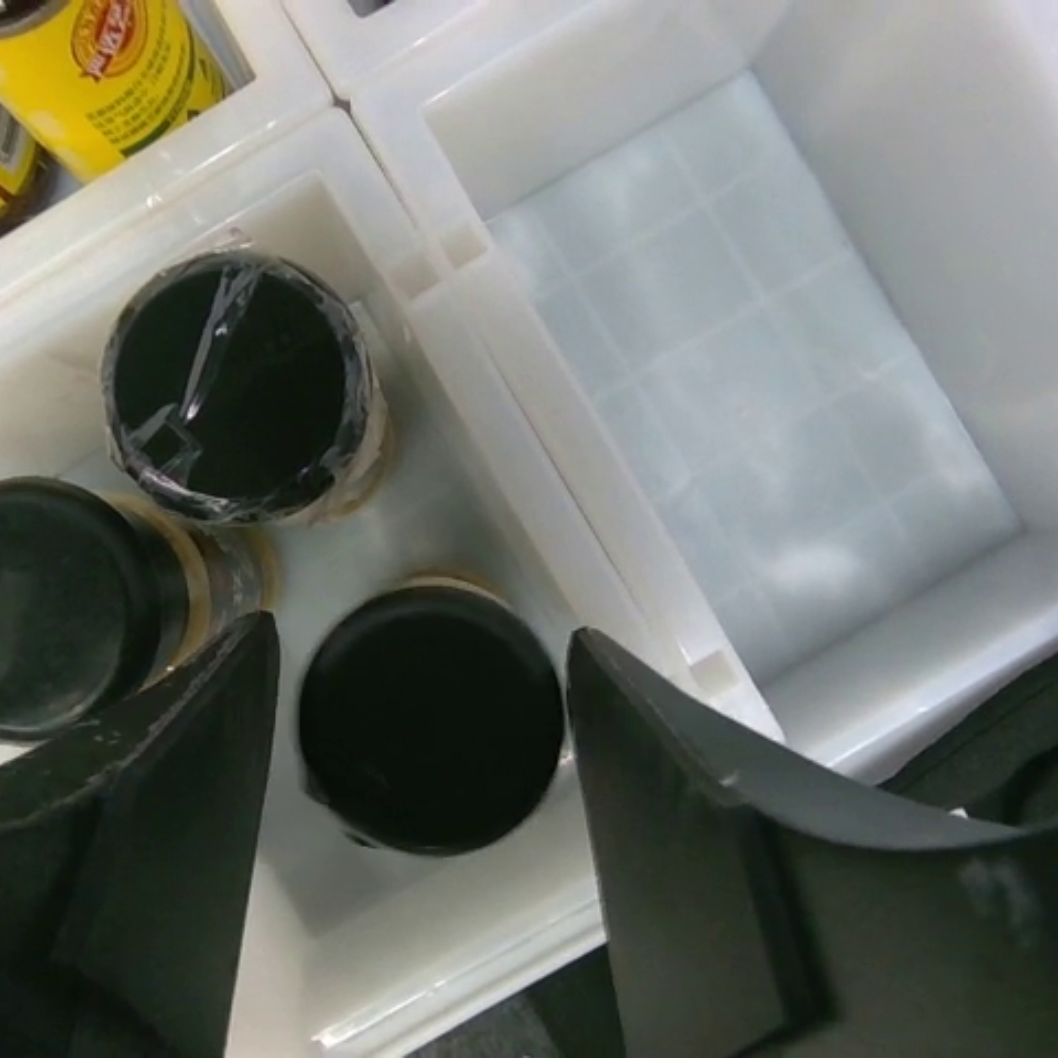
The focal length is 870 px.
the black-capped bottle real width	3.9 centimeters.
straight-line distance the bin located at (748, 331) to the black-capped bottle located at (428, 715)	15.6 centimeters.
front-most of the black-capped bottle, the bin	The black-capped bottle.
